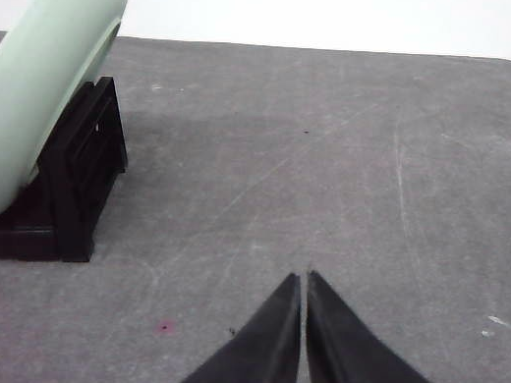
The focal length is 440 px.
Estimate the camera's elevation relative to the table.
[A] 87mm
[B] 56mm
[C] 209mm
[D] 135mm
C

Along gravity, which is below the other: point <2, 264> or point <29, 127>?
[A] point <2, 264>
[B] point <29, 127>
A

